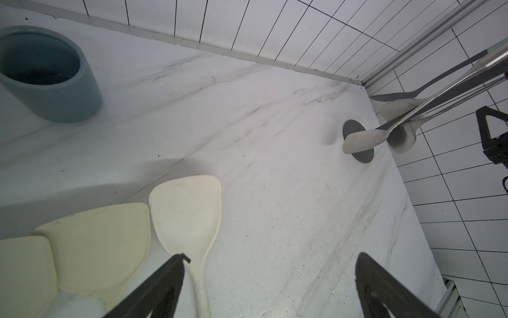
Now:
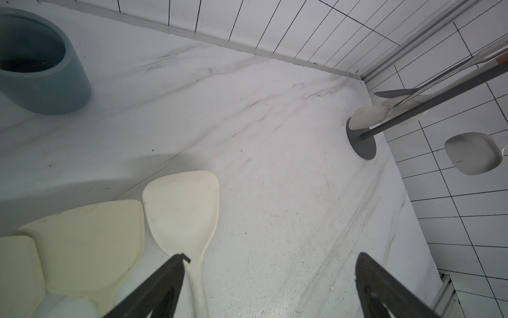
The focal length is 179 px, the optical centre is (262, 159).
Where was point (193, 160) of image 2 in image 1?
[196, 165]
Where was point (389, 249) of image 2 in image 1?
[391, 254]
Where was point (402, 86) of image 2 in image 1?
[402, 90]
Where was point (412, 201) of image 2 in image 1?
[414, 205]
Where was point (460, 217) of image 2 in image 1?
[463, 221]
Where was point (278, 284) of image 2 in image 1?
[279, 287]
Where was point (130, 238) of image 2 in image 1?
[137, 240]
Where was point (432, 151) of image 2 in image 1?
[434, 155]
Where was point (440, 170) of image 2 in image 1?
[441, 174]
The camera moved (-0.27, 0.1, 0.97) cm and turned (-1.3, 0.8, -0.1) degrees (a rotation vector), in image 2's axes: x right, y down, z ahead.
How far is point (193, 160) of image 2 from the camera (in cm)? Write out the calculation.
In image 1: (196, 165)
Lens distortion: small
Without the rotation = (196, 165) rotated by (1.3, -0.8, 0.1) degrees = (193, 161)
Shift in y = 161 - 160 = 1 px, too small to triangulate
Estimated depth ~ 28.9 cm
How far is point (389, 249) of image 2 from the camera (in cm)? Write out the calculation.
In image 1: (391, 254)
Lens distortion: small, but non-square pixels can throw off triangulation
Estimated depth ~ 47.9 cm
